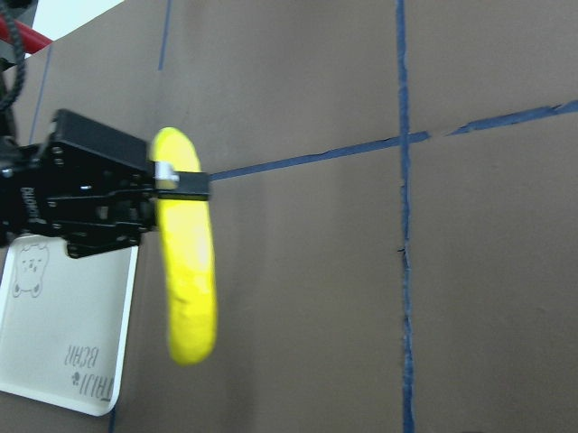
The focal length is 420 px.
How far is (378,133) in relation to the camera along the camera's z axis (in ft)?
1.440

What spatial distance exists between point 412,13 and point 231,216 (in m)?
0.309

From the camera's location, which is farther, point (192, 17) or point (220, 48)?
point (192, 17)

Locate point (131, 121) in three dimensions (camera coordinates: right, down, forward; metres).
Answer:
(-0.264, -0.157, 0.696)

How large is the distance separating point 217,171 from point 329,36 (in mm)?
221

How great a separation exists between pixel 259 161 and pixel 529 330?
13.26 inches

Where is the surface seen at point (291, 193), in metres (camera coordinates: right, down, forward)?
(0.001, -0.025, 0.483)

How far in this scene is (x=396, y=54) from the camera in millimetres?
449

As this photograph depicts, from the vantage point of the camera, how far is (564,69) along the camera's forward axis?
35.6cm

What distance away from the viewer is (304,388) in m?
0.419

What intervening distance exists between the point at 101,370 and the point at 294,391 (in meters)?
0.321

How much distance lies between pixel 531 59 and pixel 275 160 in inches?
10.98

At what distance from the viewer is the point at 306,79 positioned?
51.0 centimetres

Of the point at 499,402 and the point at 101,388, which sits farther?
the point at 101,388

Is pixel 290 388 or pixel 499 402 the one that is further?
pixel 290 388

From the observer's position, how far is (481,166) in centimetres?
37.5

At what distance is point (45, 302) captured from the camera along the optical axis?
70.8 centimetres

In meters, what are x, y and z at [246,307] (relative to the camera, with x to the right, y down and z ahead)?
(-0.051, 0.106, 0.482)

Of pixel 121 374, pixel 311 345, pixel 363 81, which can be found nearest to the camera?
pixel 311 345

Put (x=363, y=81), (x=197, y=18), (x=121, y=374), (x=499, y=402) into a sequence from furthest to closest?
(x=197, y=18), (x=121, y=374), (x=363, y=81), (x=499, y=402)

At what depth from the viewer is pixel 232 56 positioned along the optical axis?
23.39 inches

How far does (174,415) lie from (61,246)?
1.262 ft

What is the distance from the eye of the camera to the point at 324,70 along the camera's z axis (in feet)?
1.631
